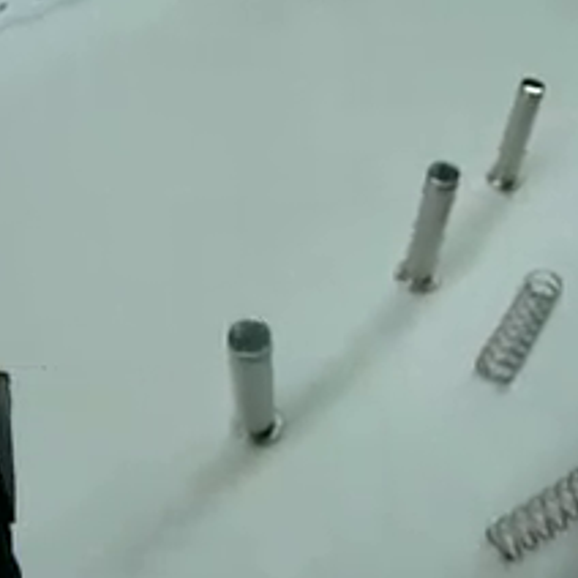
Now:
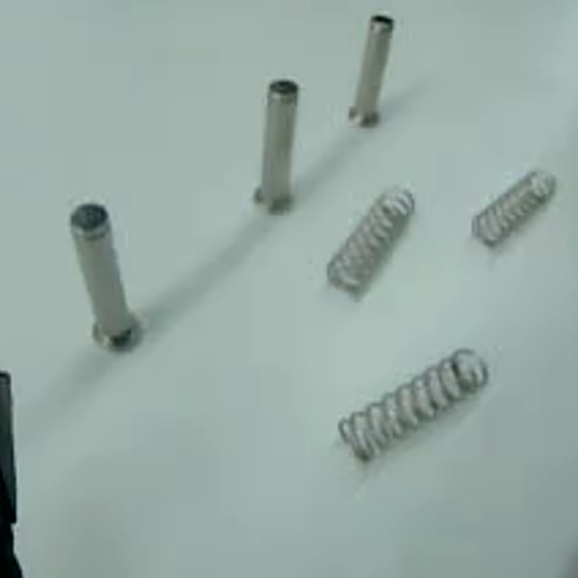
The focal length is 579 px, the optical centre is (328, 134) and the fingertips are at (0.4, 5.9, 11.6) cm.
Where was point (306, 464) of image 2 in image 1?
[453, 566]
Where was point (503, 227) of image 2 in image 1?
out of view
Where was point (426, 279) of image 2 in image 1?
[571, 368]
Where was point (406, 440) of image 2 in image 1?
[551, 542]
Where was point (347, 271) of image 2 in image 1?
[497, 361]
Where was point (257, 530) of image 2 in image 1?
out of view
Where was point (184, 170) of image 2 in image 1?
[319, 240]
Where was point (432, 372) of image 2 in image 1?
[577, 472]
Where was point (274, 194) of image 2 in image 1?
[419, 274]
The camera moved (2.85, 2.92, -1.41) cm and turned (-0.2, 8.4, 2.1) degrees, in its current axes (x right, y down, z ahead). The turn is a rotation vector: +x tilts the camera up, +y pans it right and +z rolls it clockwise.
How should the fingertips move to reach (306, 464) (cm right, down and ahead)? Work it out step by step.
Same point in image 1: (453, 566)
Lens distortion: too large to triangulate
Depth ≈ 15.5 cm
Right of the camera ≈ -0.7 cm
Down from the camera ≈ 10.0 cm
Offset = (right, down, depth) − fingertips = (-0.7, 10.0, 15.5) − (0.4, 5.9, 11.6) = (-1.1, 4.1, 3.9) cm
Is that point where the fingertips would close? no
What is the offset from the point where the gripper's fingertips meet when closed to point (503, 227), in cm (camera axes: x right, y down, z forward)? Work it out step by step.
Same point in image 1: out of view, so can't triangulate
Depth ≈ 24.1 cm
Right of the camera ≈ 7.6 cm
Down from the camera ≈ 4.1 cm
Offset = (right, down, depth) − fingertips = (7.6, 4.1, 24.1) − (0.4, 5.9, 11.6) = (7.2, -1.8, 12.5) cm
Is that point where the fingertips would close? no
